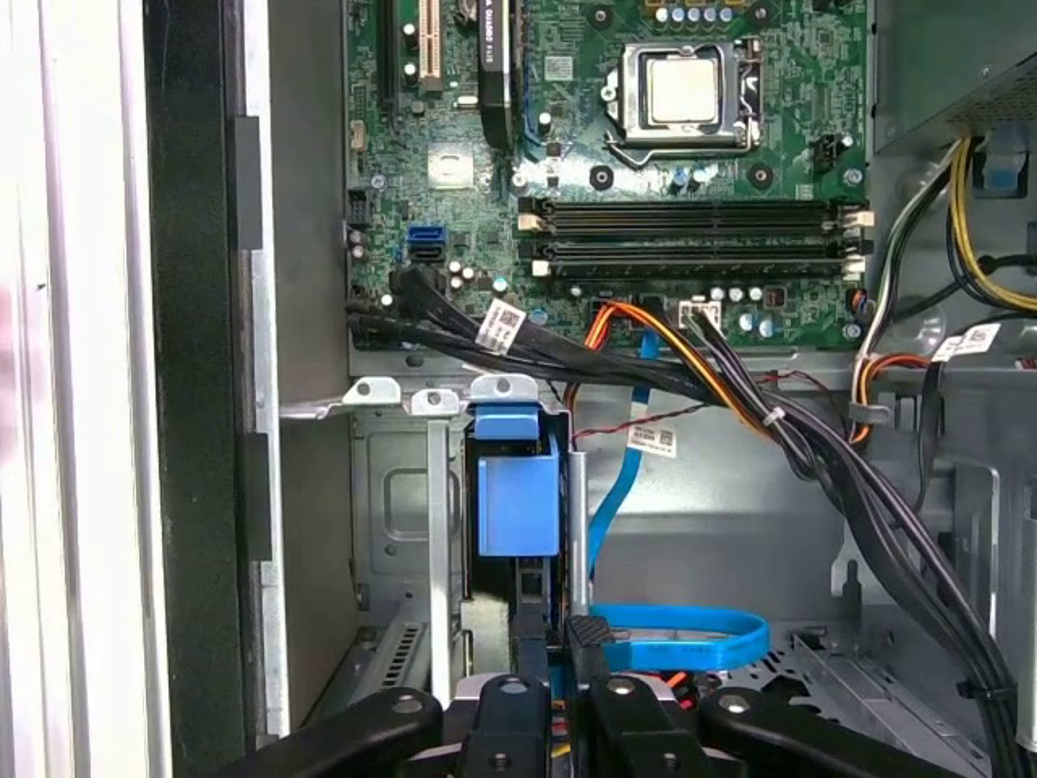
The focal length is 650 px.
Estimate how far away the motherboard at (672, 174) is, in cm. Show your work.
True size ≈ 24.5 cm
Edge pixels: (347, 174), (866, 174)
Size in pixels = 866 - 347 = 519 px
Depth = focal length · true size / size in pixels = 650 · 24.5 / 519 = 30.7 cm
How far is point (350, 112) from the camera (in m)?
0.302
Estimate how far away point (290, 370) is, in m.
0.178
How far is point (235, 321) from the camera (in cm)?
15.3
